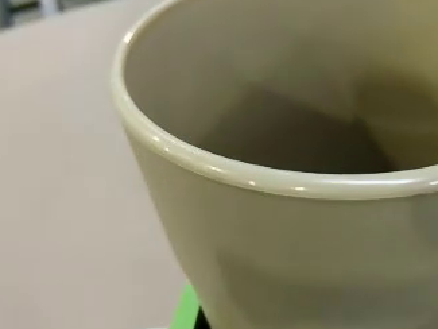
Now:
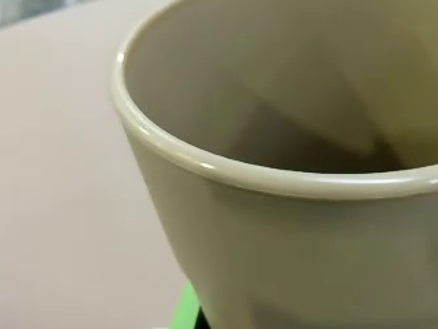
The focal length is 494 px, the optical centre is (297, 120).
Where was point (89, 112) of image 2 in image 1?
[11, 170]
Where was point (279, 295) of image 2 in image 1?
on the gripper
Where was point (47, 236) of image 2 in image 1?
out of view
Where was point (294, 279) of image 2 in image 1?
on the gripper
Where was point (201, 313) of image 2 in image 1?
on the gripper
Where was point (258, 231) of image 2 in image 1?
on the gripper
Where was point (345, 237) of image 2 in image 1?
on the gripper
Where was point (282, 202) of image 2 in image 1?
on the gripper
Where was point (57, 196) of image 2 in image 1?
out of view
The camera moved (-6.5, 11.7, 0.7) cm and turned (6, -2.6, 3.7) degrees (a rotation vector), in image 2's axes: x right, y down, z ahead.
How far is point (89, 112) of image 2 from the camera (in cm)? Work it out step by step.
In image 1: (11, 170)
Lens distortion: too large to triangulate
Depth by eye: about 41.7 cm
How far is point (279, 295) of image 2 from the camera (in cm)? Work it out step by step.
In image 1: it moves with the camera, so can't triangulate
Depth by eye: about 7.3 cm
